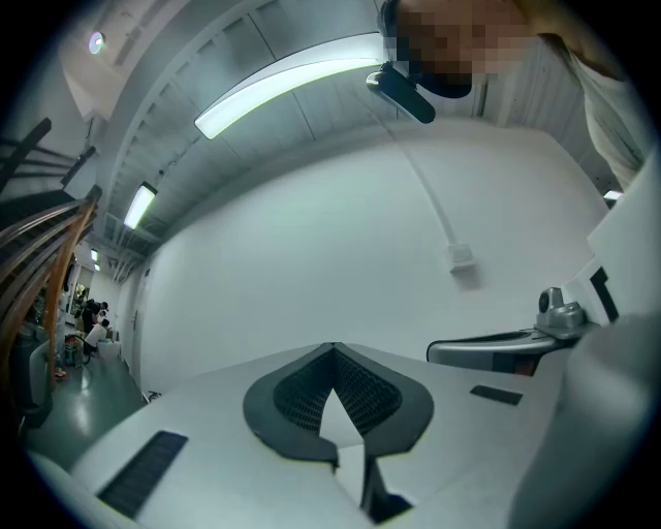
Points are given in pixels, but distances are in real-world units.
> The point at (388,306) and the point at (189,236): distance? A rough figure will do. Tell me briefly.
Just about 75 in.
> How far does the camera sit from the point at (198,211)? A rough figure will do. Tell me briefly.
Roughly 56 in.
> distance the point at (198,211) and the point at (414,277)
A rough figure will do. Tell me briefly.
Just about 84 in.
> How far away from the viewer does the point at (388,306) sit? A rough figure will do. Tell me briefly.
Looks like 20 in.
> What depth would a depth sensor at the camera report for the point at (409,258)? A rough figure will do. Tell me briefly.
21 in or so.
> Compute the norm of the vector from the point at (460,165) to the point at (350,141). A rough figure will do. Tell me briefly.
Roughly 29 in in a straight line.
